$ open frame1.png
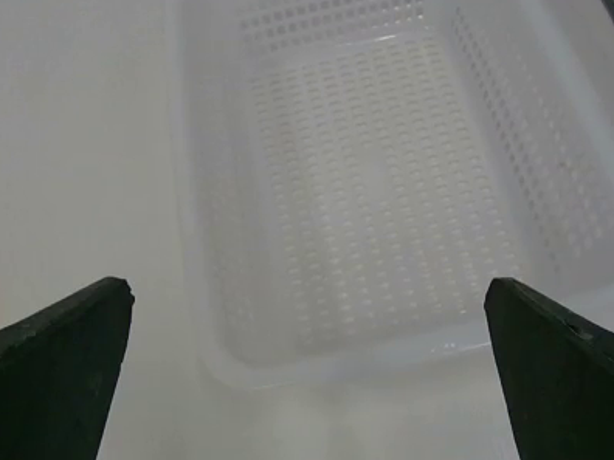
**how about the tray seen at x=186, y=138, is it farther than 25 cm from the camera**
yes

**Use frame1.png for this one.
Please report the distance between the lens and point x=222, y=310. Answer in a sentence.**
Looking through the camera, point x=222, y=310 is about 36.6 cm away.

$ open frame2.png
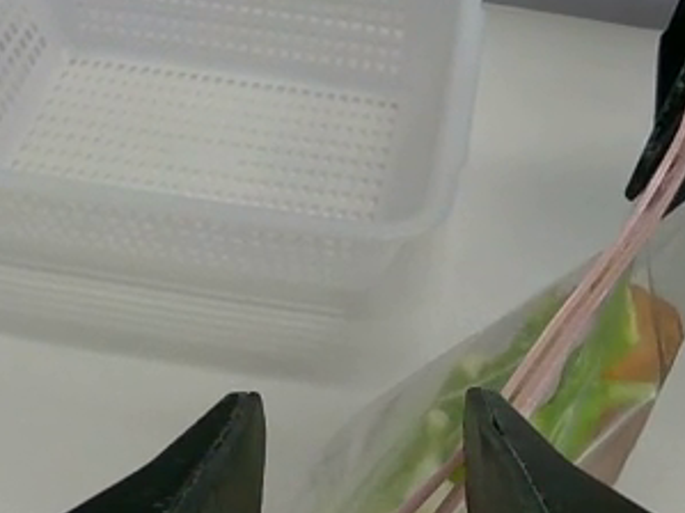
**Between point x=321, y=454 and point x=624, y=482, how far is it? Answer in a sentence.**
The distance separating point x=624, y=482 and point x=321, y=454 is roughly 16.9 cm.

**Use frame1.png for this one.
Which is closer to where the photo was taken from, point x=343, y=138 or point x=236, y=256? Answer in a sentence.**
For point x=343, y=138 versus point x=236, y=256, closer to the camera is point x=236, y=256.

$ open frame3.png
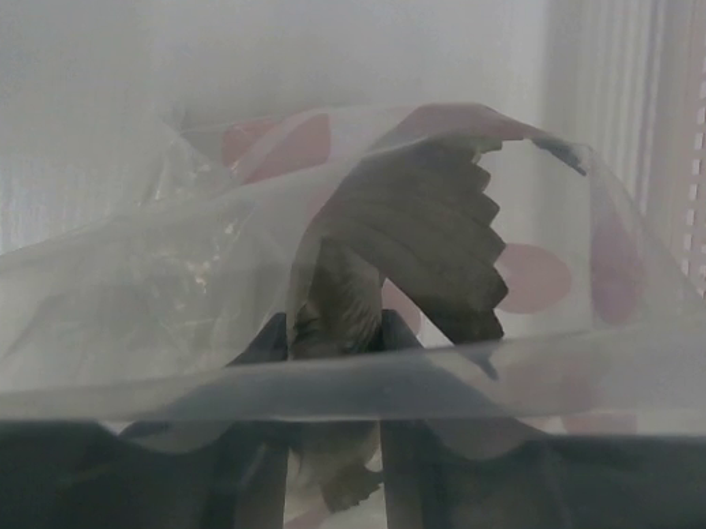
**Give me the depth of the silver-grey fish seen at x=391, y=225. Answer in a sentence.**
In camera coordinates, the silver-grey fish seen at x=391, y=225 has a depth of 11.9 cm.

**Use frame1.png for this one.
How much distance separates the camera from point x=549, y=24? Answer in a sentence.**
Measured from the camera, point x=549, y=24 is 40.7 cm away.

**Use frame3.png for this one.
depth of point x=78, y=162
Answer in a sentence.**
Seen from the camera, point x=78, y=162 lies at a depth of 19.9 cm.

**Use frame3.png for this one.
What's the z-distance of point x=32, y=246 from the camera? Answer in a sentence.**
The range from the camera to point x=32, y=246 is 19.9 cm.

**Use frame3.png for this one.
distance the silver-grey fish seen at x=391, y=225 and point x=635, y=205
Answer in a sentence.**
The Euclidean distance from the silver-grey fish seen at x=391, y=225 to point x=635, y=205 measures 16.8 cm.

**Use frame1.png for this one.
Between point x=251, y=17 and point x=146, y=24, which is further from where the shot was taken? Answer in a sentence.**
As for point x=146, y=24 and point x=251, y=17, the farther away is point x=146, y=24.

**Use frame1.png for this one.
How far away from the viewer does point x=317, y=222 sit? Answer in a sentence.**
The scene depth at point x=317, y=222 is 48.1 cm.

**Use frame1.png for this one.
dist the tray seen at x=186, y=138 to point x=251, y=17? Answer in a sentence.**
Going straight from the tray seen at x=186, y=138 to point x=251, y=17 covers 17.0 cm.

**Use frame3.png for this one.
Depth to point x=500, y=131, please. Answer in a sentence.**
Along the camera's viewing axis, point x=500, y=131 is 21.6 cm out.

